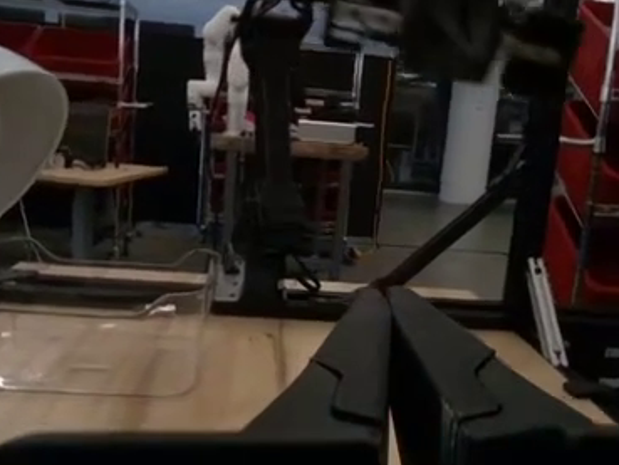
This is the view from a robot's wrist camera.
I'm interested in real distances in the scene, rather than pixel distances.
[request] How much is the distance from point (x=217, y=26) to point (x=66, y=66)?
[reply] I'd say 3.7 ft.
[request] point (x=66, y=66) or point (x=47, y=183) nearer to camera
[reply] Pretty sure it's point (x=47, y=183).
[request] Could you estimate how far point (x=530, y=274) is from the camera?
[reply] That's 2.5 ft.
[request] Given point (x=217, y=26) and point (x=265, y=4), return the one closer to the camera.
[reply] Point (x=265, y=4) is closer.
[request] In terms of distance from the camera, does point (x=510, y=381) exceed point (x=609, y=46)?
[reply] Nope.
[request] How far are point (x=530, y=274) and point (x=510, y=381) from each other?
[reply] Best guess: 2.4 ft.
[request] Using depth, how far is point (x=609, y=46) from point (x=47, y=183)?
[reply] I get 7.7 ft.
